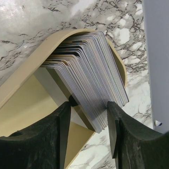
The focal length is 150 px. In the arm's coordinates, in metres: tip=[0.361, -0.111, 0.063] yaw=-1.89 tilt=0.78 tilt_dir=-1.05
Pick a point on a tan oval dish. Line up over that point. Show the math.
Tan oval dish: pixel (16, 81)
Spot straight below the gripper: (89, 104)
Gap right in the picture ≈ -0.057 m
Gap up in the picture ≈ 0.030 m
Picture right, in the arm's axes = (cos(yaw), sin(yaw)) = (cos(-1.89), sin(-1.89)) = (-0.314, -0.949)
Picture up, in the arm's axes = (-sin(yaw), cos(yaw)) = (0.949, -0.314)
Move = gap right * picture right + gap up * picture up = -0.057 * (-0.314, -0.949) + 0.030 * (0.949, -0.314) = (0.046, 0.045) m
New position = tip + move = (0.361, -0.111) + (0.046, 0.045) = (0.407, -0.066) m
Distance to move = sqrt(0.046^2 + 0.045^2) = 0.064 m
Lined up before the move (within 0.02 m)? 0.064 >= 0.02, so no
